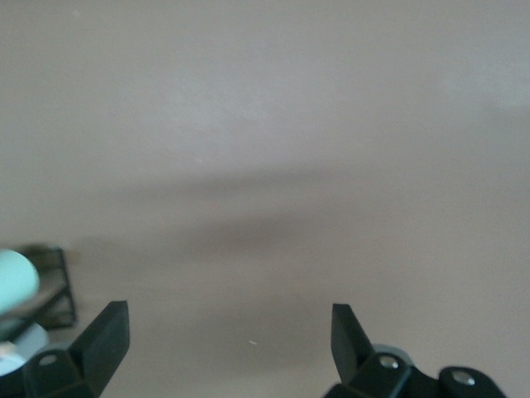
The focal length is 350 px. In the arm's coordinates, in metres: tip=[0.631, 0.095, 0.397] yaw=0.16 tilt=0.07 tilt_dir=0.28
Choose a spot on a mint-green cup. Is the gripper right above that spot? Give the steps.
Mint-green cup: at (0, 281)
Spot straight below the gripper: (230, 195)
Error right in the picture ≈ -0.288 m
Error up in the picture ≈ -0.084 m
Picture right, in the arm's axes = (cos(yaw), sin(yaw)) = (cos(0.16), sin(0.16)) = (0.987, 0.159)
Picture up, in the arm's axes = (-sin(yaw), cos(yaw)) = (-0.159, 0.987)
Move = error right × picture right + error up × picture up = -0.288 × (0.987, 0.159) + (-0.084) × (-0.159, 0.987) = (-0.271, -0.129) m
Target = tip + move = (0.631, 0.095) + (-0.271, -0.129) = (0.360, -0.034) m
Distance to move = √((-0.271)² + (-0.129)²) = 0.300 m
Lined up (within 0.02 m)? 0.300 ≥ 0.02, so no
